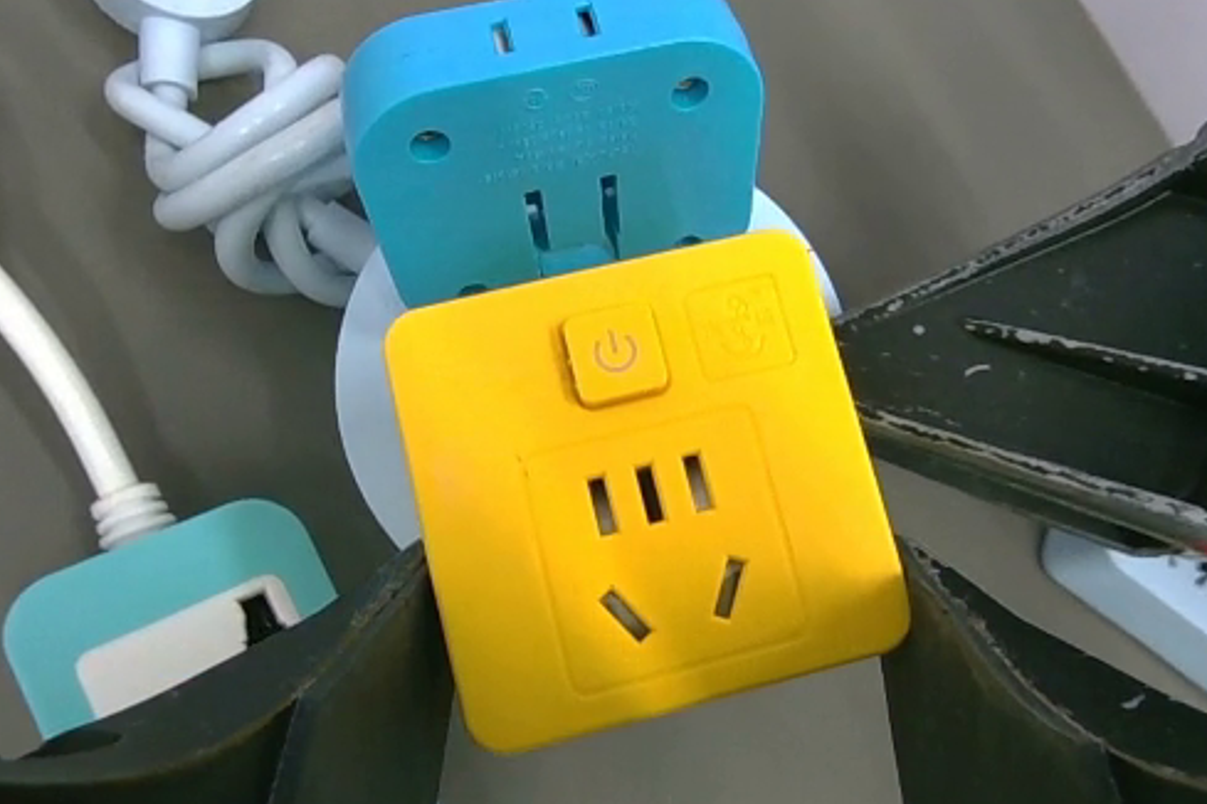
**Ranked by vertical place in the image, with rank 1 nearest the top edge, which of the yellow plug at column 655, row 521 or the blue plug at column 561, row 129 has the higher-numbered rank?
A. the yellow plug B. the blue plug**
A

**If the robot must leave behind whichever item appears nearer the bottom of the photo, which of the yellow plug at column 655, row 521 or the blue plug at column 561, row 129 does it take?
A. the blue plug B. the yellow plug**
A

